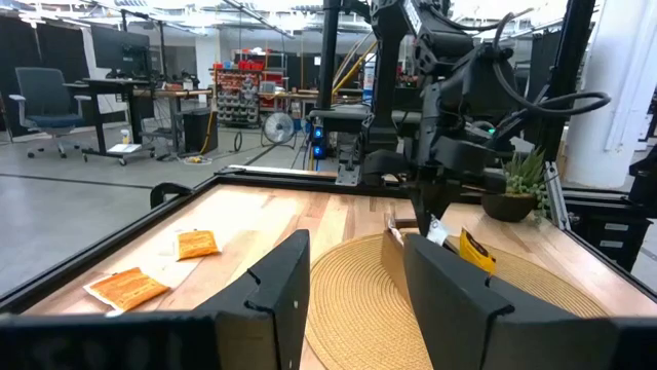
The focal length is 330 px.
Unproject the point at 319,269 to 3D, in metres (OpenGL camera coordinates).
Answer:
(-0.016, -0.113, -0.461)

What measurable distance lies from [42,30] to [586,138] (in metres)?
5.847

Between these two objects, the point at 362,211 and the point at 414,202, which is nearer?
the point at 414,202

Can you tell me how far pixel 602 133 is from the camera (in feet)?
10.691

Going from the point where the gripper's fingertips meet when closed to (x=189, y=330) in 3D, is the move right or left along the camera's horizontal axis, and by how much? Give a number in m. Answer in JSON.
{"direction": "left", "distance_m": 0.025}

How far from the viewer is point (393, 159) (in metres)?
0.434

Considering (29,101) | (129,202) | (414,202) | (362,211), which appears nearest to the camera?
(414,202)

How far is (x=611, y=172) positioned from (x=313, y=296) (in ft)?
13.055

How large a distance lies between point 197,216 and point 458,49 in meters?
0.503

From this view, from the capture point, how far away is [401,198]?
0.744 metres

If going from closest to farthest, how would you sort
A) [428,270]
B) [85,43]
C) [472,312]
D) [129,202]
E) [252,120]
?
[472,312], [428,270], [129,202], [85,43], [252,120]

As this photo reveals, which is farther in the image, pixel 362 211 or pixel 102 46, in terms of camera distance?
pixel 102 46

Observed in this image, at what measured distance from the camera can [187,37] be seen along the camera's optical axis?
15.495 ft

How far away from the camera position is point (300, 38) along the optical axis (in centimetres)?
472.8

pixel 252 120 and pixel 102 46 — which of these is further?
pixel 252 120

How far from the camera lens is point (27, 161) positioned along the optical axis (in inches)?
134.67

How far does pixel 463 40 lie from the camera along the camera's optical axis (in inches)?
15.58

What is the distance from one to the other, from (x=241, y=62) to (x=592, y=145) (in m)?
4.314

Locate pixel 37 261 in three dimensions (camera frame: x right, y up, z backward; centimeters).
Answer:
(-163.2, -40.6, -182.6)

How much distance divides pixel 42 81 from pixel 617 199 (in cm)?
446.0

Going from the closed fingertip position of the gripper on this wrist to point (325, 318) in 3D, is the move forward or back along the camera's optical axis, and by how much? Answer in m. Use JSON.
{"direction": "forward", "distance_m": 0.265}

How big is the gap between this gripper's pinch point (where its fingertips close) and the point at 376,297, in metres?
0.329

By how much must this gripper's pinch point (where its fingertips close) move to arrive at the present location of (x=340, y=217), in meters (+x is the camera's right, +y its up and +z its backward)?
(0.007, -0.036, -0.522)

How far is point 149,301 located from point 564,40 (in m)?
0.808

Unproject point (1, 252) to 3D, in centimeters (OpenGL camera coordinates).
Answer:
(-189.0, -36.6, -188.9)

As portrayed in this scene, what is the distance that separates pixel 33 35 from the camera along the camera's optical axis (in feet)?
11.485

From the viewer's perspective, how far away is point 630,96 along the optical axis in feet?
10.037
